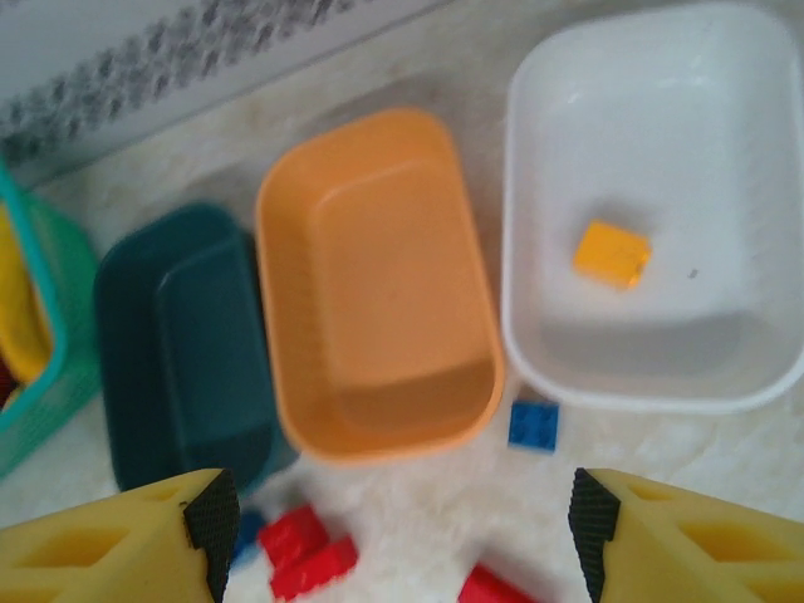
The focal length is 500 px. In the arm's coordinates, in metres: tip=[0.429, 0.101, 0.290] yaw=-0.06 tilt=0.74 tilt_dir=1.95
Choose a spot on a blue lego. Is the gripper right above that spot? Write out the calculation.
Blue lego: at (534, 420)
Where the gripper would land: (544, 431)
Error right in the image: about -0.006 m
Error up in the image: about 0.008 m
Image right, in the arm's axes = (cos(yaw), sin(yaw)) = (cos(-0.06), sin(-0.06)) = (0.998, -0.060)
Image up, in the arm's axes = (-sin(yaw), cos(yaw)) = (0.060, 0.998)
Move = error right * image right + error up * image up = -0.006 * (0.998, -0.060) + 0.008 * (0.060, 0.998) = (-0.006, 0.008) m
Goal = tip + move = (0.429, 0.101) + (-0.006, 0.008) = (0.423, 0.109) m
Distance to move = sqrt((-0.006)^2 + 0.008^2) = 0.010 m
Lined up (within 0.02 m)? 0.010 < 0.02, so yes
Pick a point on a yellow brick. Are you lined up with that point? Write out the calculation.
Yellow brick: at (612, 256)
Where the gripper would land: (544, 431)
Error right in the image: about 0.051 m
Error up in the image: about 0.111 m
Image right, in the arm's axes = (cos(yaw), sin(yaw)) = (cos(-0.06), sin(-0.06)) = (0.998, -0.060)
Image up, in the arm's axes = (-sin(yaw), cos(yaw)) = (0.060, 0.998)
Move = error right * image right + error up * image up = 0.051 * (0.998, -0.060) + 0.111 * (0.060, 0.998) = (0.058, 0.108) m
Goal = tip + move = (0.429, 0.101) + (0.058, 0.108) = (0.487, 0.209) m
Distance to move = sqrt(0.058^2 + 0.108^2) = 0.123 m
Lined up (within 0.02 m)? 0.123 >= 0.02, so no
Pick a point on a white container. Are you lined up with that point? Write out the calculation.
White container: at (655, 119)
Where the gripper would land: (544, 431)
Error right in the image: about 0.090 m
Error up in the image: about 0.218 m
Image right, in the arm's axes = (cos(yaw), sin(yaw)) = (cos(-0.06), sin(-0.06)) = (0.998, -0.060)
Image up, in the arm's axes = (-sin(yaw), cos(yaw)) = (0.060, 0.998)
Move = error right * image right + error up * image up = 0.090 * (0.998, -0.060) + 0.218 * (0.060, 0.998) = (0.103, 0.212) m
Goal = tip + move = (0.429, 0.101) + (0.103, 0.212) = (0.532, 0.313) m
Distance to move = sqrt(0.103^2 + 0.212^2) = 0.236 m
Lined up (within 0.02 m)? 0.236 >= 0.02, so no
